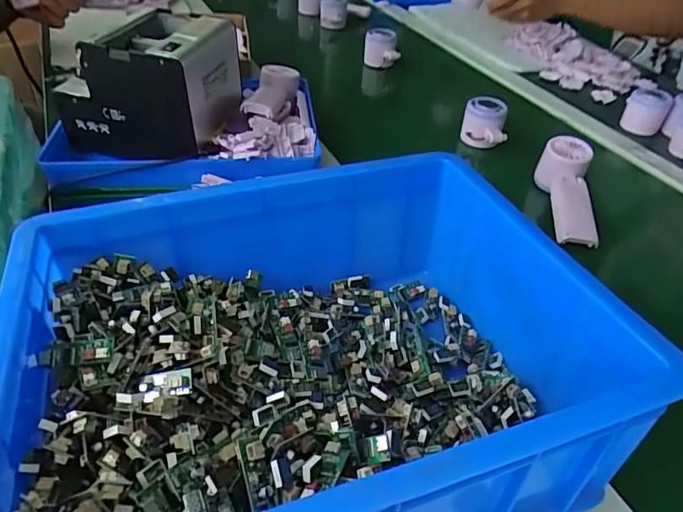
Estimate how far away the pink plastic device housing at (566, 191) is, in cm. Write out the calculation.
Endpoints: (561, 134), (568, 242)
Physical size ≈ 12.6 cm
Size in pixels = √((568 - 561)² + (242 - 134)²) = 108 px
Focal length ≈ 500 px
Distance from the camera = focal length × physical size / size in pixels = 500 × 12.6 / 108 = 58.3 cm
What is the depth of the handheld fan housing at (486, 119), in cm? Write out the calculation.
Endpoints: (483, 96), (483, 149)
Physical size ≈ 7.5 cm
Size in pixels = 149 - 96 = 53 px
Distance from the camera = focal length × physical size / size in pixels = 500 × 7.5 / 53 = 70.8 cm
